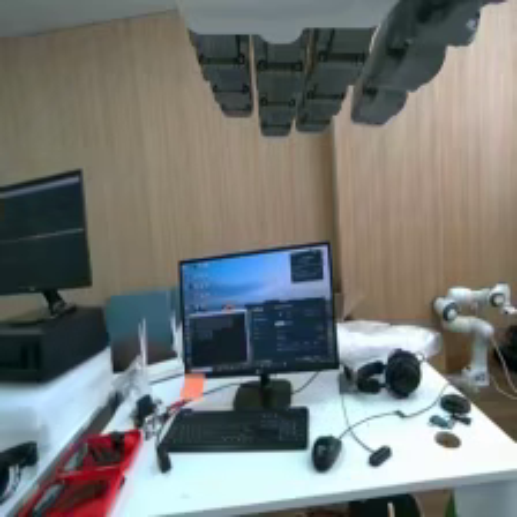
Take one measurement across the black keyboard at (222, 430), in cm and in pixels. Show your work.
Real size ~ 43.2 cm
Edge pixels: (169, 430), (308, 430)
Apparent size = 308 - 169 = 139 px
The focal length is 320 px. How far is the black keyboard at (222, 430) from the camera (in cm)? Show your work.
Depth = focal length * real size / apparent size = 320 * 43.2 / 139 = 99.5 cm
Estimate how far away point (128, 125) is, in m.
2.560
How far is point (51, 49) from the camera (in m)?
2.576
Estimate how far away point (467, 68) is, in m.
2.439
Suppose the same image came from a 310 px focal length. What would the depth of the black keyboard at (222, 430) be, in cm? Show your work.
Depth = focal length * real size / apparent size = 310 * 43.2 / 139 = 96.3 cm
